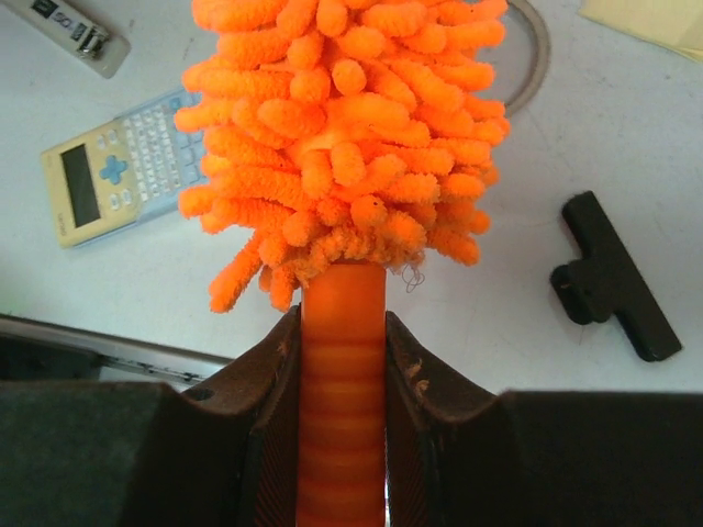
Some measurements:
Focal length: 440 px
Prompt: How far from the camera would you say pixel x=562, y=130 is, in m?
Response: The camera is 0.261 meters from pixel x=562, y=130.

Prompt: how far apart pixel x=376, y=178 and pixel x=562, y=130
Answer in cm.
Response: Around 20.6 centimeters.

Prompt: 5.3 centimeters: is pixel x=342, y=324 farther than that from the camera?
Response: Yep

